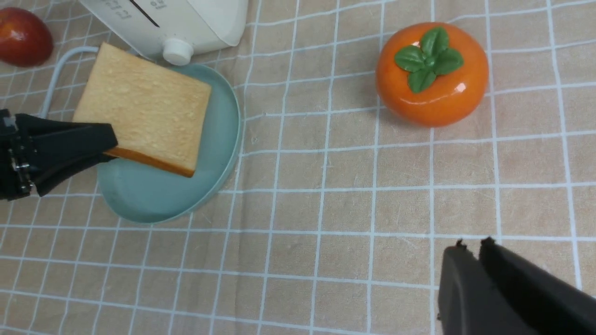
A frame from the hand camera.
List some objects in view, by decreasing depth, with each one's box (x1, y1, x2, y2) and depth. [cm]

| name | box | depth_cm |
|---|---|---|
| red apple | [0, 7, 54, 67] | 59.1 |
| teal plate | [98, 64, 242, 224] | 47.3 |
| orange persimmon | [376, 22, 489, 127] | 32.0 |

